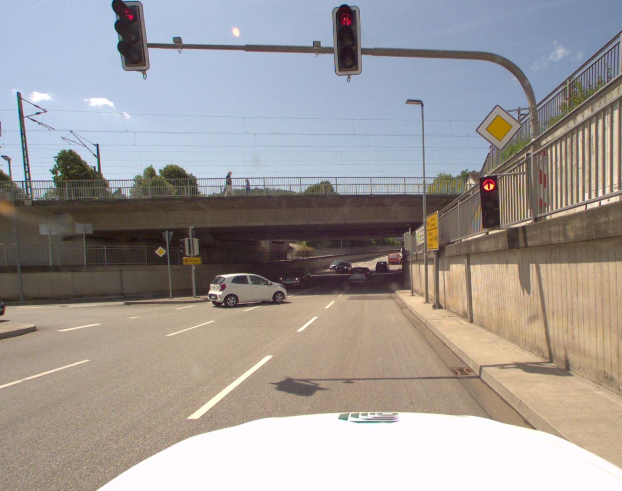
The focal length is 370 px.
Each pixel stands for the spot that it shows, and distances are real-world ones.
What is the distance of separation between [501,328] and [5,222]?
103 feet

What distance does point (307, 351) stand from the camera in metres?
7.35

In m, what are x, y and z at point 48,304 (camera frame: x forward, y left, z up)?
(23.65, 14.94, -3.52)

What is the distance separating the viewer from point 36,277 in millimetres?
24742

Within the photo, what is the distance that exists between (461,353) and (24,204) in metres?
27.7

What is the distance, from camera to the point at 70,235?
91.6 feet

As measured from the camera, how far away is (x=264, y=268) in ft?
133

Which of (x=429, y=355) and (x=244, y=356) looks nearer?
(x=429, y=355)

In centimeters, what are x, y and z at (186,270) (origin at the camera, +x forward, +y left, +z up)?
(2987, 923, -200)

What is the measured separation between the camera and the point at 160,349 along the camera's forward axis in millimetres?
8201

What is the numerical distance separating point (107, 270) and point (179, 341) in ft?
65.3

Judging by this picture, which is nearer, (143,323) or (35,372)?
(35,372)

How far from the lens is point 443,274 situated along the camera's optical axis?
12588 millimetres

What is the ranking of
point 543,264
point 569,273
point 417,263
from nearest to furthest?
point 569,273 < point 543,264 < point 417,263

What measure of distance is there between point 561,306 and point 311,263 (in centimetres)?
5214

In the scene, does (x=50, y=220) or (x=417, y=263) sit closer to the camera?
(x=417, y=263)

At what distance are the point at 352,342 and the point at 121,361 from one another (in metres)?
4.34

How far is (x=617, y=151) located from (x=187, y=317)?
44.2ft

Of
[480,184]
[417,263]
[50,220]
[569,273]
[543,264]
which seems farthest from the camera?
[50,220]

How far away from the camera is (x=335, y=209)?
91.9 ft

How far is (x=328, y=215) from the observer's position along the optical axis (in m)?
28.0

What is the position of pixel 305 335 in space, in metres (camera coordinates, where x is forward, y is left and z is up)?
(9.14, 0.08, -2.21)

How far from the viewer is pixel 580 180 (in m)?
4.20
